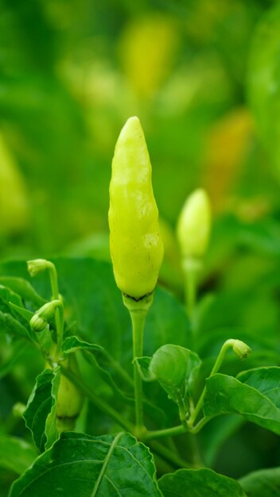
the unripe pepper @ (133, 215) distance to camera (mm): 234
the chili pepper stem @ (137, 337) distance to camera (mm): 246
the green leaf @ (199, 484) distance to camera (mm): 243
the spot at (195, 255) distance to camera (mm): 309
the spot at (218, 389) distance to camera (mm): 233
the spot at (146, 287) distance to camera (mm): 242
